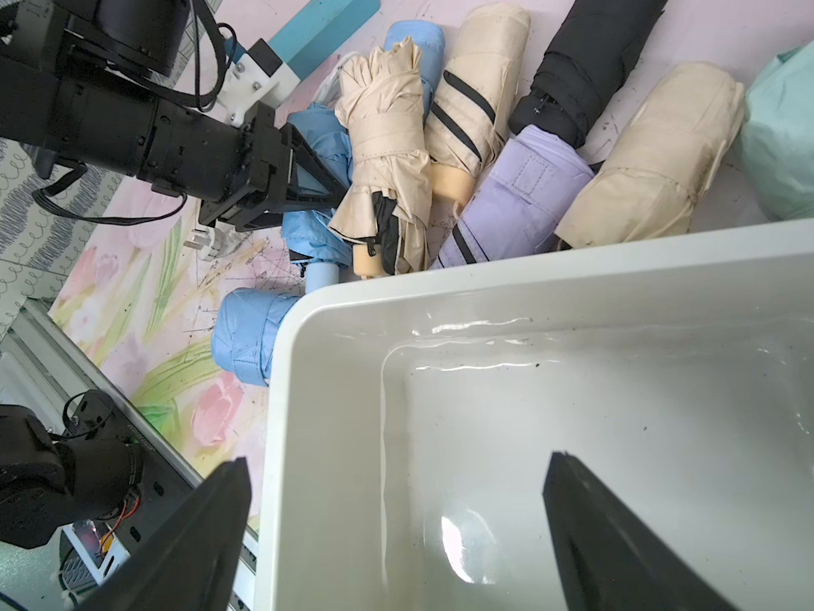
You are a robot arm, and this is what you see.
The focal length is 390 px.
How much space is there between your fingertips and the beige umbrella @ (385, 159)? [centimetres]
approx. 23.6cm
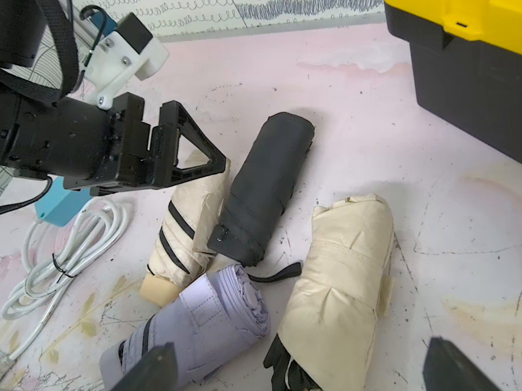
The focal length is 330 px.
How much space is there between your fingertips and the lilac umbrella @ (198, 322)? [centimetres]
approx. 21.5cm
